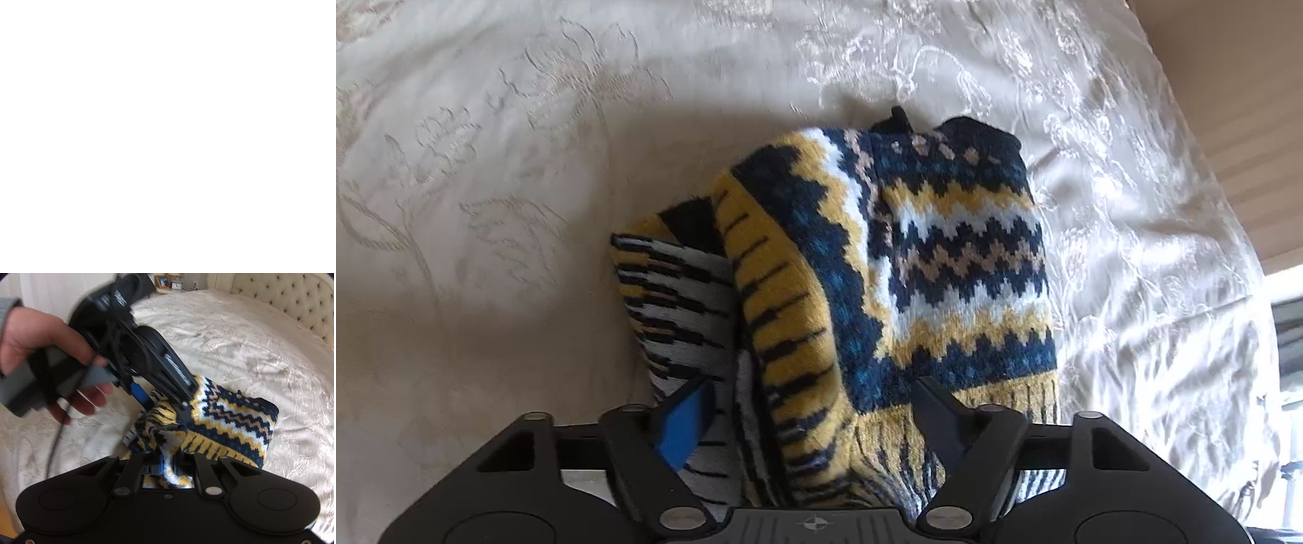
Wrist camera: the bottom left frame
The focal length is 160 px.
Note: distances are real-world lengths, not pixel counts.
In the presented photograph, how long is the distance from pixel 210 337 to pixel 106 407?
0.414 m

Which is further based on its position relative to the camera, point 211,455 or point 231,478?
point 211,455

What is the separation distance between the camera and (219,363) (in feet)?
1.263

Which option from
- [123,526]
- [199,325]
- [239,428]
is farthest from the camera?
[199,325]

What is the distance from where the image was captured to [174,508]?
0.048 meters

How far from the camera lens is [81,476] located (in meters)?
0.060

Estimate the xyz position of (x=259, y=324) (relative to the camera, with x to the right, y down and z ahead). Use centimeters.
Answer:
(55.4, -52.1, 72.6)

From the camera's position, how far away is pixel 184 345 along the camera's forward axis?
16.50 inches

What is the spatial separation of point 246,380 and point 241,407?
13.8 cm

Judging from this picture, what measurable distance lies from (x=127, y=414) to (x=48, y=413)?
0.171 metres

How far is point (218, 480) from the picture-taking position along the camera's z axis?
0.208 ft

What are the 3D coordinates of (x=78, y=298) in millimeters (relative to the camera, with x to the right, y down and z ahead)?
(-719, -890, 840)

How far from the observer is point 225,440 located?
0.207 meters

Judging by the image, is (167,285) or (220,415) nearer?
(220,415)

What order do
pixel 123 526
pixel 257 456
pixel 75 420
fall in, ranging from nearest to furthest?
pixel 123 526 < pixel 257 456 < pixel 75 420

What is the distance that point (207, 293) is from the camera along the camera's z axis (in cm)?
100.9

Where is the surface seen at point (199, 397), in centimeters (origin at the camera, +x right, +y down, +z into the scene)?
(5.1, -2.0, 25.2)

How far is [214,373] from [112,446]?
0.277m

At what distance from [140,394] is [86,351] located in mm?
127

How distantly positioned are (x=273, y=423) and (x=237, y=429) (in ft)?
0.282

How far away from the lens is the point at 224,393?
28.2 centimetres

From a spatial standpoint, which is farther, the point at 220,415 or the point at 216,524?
the point at 220,415

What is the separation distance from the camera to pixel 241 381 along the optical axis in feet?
1.152
